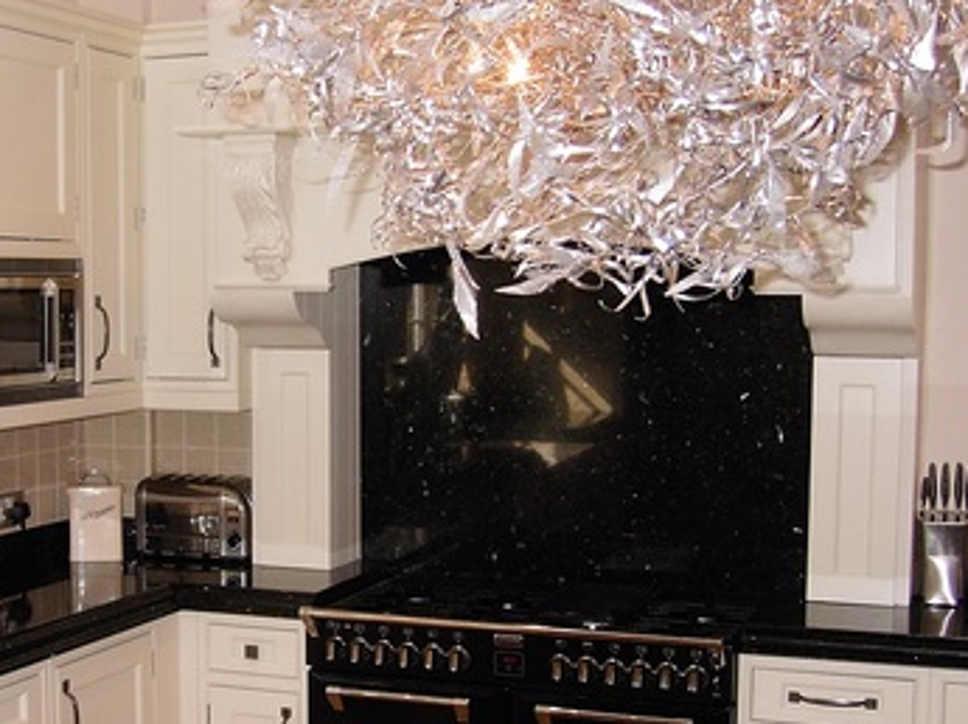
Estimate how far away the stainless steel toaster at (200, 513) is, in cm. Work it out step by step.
Opposite edges: (133, 518), (252, 518)
Real span ≈ 33.4 cm
Span in pixels = 252 - 133 = 119 px
Focal length ≈ 1780 px
Depth = focal length × real span / span in pixels = 1780 × 33.4 / 119 = 499.6 cm
